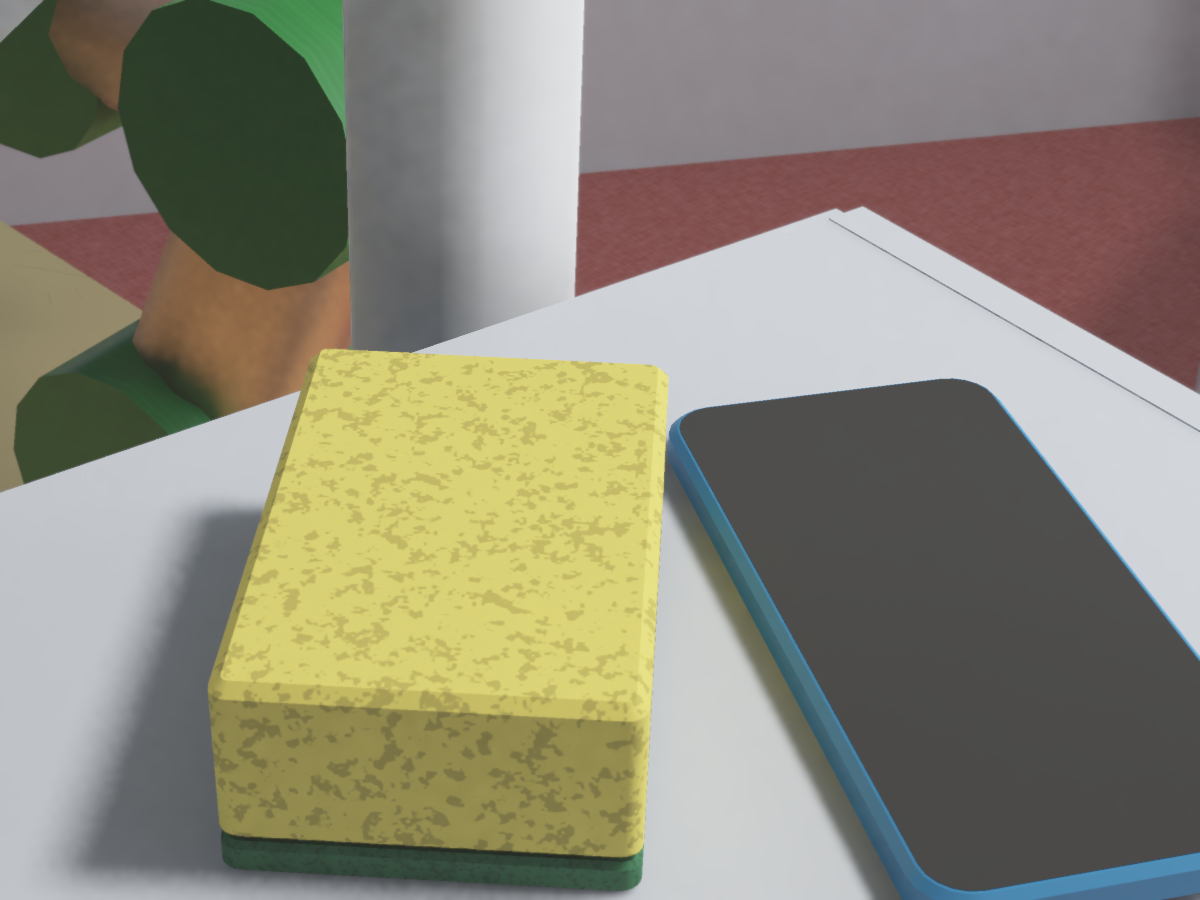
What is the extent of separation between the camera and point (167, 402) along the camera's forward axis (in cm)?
80.8

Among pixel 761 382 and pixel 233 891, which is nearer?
pixel 233 891

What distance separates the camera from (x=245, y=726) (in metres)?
0.336

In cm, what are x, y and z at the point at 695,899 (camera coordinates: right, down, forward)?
(1.5, 6.9, 35.0)

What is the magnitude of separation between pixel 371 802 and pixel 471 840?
16mm

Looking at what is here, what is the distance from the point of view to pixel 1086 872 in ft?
1.134

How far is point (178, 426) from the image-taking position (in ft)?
2.636

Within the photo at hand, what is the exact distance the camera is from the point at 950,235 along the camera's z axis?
3.070 metres

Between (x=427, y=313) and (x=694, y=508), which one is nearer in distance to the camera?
(x=694, y=508)

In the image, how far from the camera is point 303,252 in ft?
2.362

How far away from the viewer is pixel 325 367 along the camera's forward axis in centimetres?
40.9

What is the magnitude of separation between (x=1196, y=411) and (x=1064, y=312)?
2.478m

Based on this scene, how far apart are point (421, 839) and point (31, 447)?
0.537 m

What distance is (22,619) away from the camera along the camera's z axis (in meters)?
0.405

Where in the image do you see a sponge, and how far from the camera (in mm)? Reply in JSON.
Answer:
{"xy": [449, 626], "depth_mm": 346}

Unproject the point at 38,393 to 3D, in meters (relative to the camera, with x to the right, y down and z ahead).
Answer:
(-0.203, -0.020, 0.830)

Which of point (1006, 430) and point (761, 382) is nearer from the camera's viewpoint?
point (1006, 430)

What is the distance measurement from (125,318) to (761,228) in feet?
6.592
